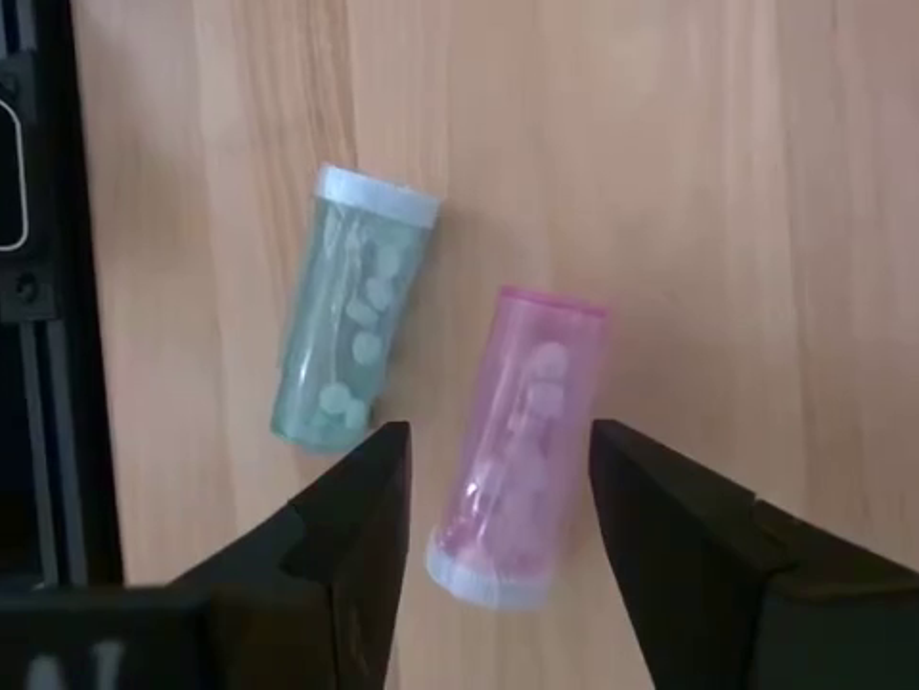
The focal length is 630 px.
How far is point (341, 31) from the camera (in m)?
0.152
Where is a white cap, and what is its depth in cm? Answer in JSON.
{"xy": [347, 188], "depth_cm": 12.4}
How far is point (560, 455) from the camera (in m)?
0.122
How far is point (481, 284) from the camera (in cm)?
14.3
